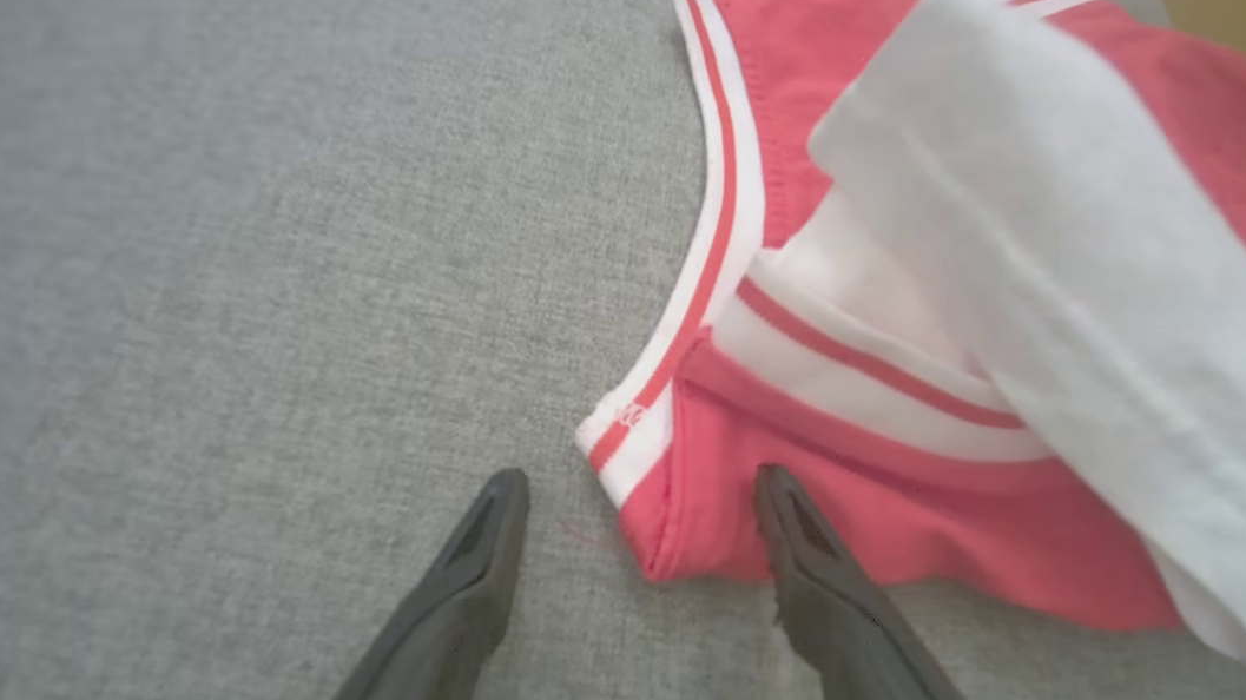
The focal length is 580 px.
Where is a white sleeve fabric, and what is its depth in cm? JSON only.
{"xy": [991, 147], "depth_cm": 7.9}
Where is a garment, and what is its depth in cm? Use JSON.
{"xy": [812, 377], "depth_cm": 10.2}
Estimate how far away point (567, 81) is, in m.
0.145
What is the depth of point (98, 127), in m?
0.109
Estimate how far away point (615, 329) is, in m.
0.118
